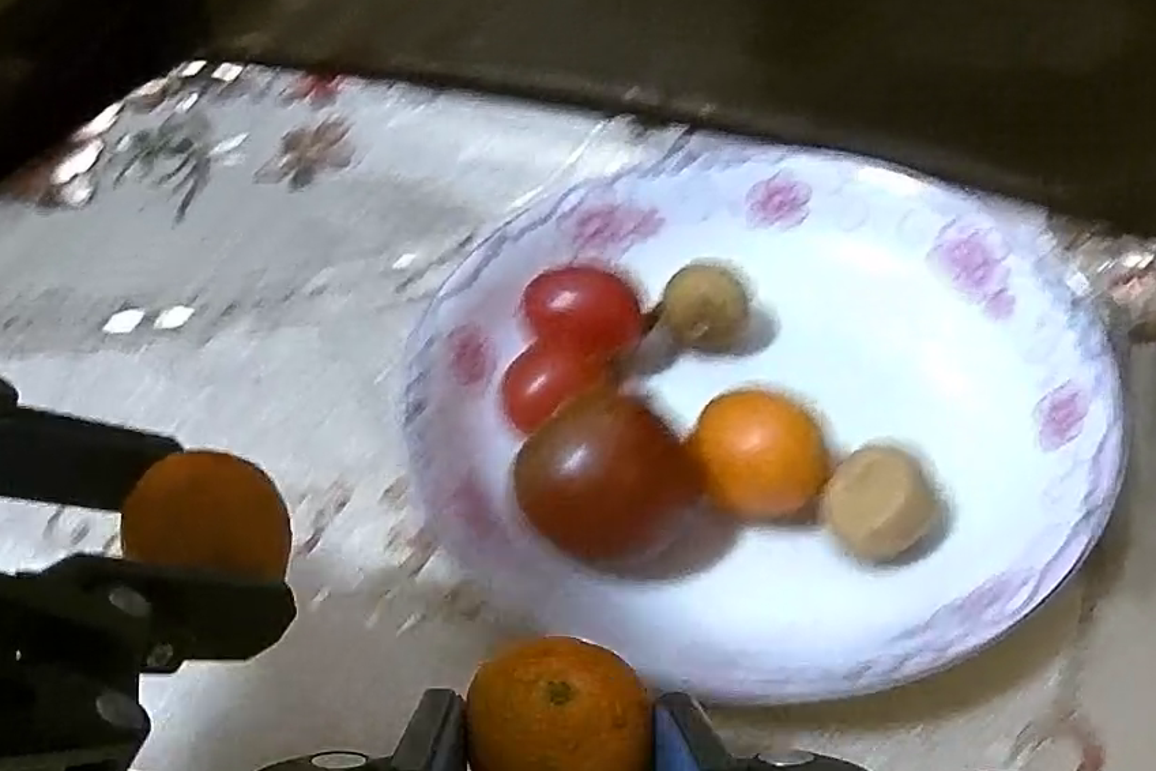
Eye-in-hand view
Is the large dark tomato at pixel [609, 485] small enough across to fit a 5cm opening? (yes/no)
yes
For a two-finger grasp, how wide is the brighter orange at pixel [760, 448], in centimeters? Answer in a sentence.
I'd put it at 2.9cm.
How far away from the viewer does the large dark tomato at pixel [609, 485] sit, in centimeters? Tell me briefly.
21.8cm or so.
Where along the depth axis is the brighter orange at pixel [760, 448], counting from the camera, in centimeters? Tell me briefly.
Maybe 22.8cm.
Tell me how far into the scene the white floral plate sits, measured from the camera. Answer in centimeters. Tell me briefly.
Looks like 27.2cm.
